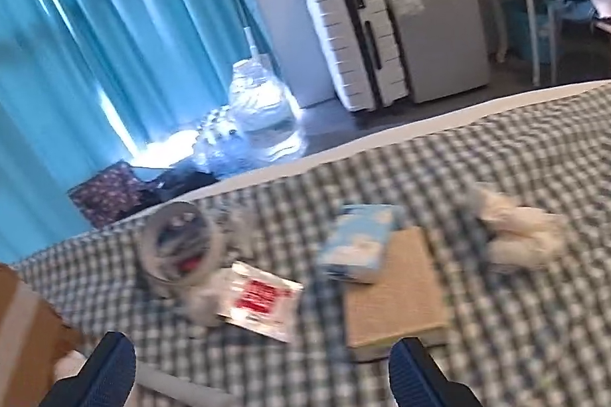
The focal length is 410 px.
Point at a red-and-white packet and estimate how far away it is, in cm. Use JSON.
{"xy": [260, 300], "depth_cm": 36.6}
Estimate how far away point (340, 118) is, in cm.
182.6
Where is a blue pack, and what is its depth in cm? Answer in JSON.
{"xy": [360, 243], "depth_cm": 32.8}
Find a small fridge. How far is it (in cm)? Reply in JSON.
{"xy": [430, 5], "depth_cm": 136.3}
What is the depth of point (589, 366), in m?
0.223
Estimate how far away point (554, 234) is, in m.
0.279
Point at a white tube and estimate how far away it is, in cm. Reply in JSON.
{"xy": [190, 392], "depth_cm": 34.1}
